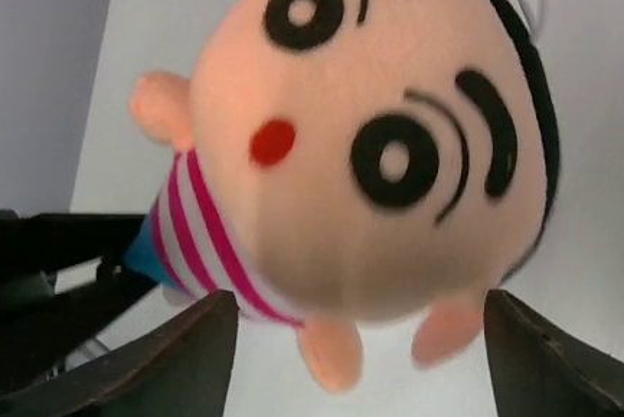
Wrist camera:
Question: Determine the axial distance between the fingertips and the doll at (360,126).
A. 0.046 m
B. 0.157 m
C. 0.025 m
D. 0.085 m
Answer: C. 0.025 m

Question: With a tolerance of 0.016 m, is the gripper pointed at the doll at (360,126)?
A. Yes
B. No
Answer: B. No

